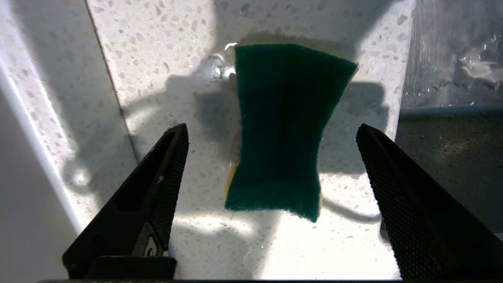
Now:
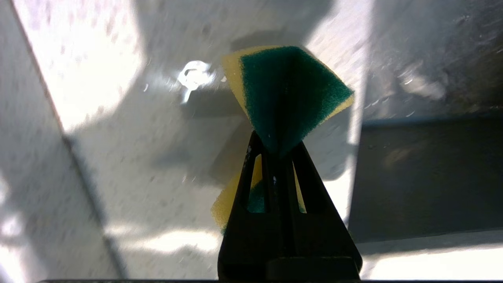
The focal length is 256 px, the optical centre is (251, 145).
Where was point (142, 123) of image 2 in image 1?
[185, 98]
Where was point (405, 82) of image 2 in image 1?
[468, 66]
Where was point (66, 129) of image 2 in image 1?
[122, 102]
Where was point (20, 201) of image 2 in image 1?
[86, 159]
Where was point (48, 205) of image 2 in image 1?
[107, 167]
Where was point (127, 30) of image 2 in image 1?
[174, 10]
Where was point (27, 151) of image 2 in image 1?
[92, 118]
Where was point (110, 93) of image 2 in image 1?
[159, 70]
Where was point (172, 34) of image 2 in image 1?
[214, 13]
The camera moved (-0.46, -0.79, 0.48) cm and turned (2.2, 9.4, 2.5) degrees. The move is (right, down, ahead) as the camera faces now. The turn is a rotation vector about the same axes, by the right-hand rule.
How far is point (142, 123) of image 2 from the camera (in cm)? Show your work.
Match in image 1: (185, 98)
Lens distortion: small
Corrected for the turn = (185, 98) rotated by (-2.2, -9.4, -2.5) degrees = (136, 110)
Parallax in y = 110 - 123 = -13 px
Pixels from centre = 110 - 145 = -35 px
Depth = (focal length · move down - pixels from centre · move ahead) / parallax = (256 · (-0.79) - (-35) · 0.48) / (-13) = (-202.24 - (-16.8)) / (-13) = -185.44 / (-13) = 14.3 cm
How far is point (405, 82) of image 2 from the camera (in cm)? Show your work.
Match in image 1: (468, 66)
Lens distortion: small
Corrected for the turn = (468, 66) rotated by (-2.2, -9.4, -2.5) degrees = (399, 77)
Parallax in x = 399 - 405 = -6 px, too small to triangulate
Estimated depth ≈ 34.7 cm
